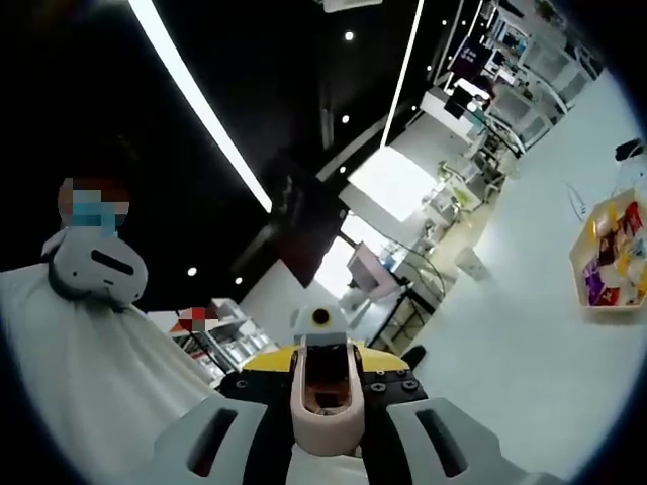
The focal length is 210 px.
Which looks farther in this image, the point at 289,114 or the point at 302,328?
the point at 289,114

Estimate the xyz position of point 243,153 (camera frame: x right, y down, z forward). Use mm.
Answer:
(-1161, -1337, 2560)

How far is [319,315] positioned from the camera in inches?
11.43

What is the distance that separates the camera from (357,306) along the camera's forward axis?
8.732ft

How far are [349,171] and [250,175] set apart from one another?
3.55m

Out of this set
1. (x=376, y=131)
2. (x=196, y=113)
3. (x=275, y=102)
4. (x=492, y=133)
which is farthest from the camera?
(x=376, y=131)

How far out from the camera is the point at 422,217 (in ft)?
15.78

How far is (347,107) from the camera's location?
339.8 cm

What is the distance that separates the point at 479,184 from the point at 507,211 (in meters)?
3.31

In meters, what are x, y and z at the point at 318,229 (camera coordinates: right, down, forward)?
(-0.032, -0.075, 0.779)

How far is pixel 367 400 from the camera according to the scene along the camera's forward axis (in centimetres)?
6.6

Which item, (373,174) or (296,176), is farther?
(373,174)

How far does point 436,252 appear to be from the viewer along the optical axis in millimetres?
3971

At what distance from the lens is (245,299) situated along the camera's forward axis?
4610mm

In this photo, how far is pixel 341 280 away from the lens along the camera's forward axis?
4.47 meters

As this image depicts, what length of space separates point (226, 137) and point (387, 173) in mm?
4428

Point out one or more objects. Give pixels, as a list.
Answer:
- headset [97, 269]

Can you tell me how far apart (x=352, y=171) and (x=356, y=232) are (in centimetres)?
166.8
